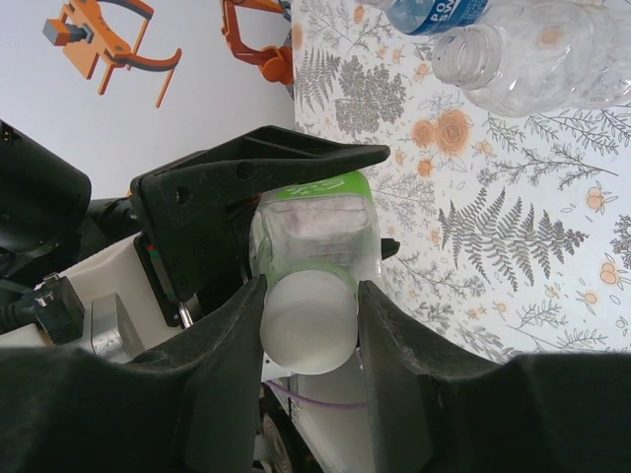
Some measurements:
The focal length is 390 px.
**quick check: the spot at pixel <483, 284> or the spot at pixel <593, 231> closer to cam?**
The spot at pixel <593, 231>.

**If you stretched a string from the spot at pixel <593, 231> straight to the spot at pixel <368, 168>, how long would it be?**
11.7 in.

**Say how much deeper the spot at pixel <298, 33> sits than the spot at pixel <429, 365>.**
22.3 in.

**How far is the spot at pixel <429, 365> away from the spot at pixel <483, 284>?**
14.8 in.

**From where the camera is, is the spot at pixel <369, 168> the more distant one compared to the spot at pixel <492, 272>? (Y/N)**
Y.

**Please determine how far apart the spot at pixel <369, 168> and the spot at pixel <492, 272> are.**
8.8 in.

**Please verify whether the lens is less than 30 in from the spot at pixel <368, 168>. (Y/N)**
Y.

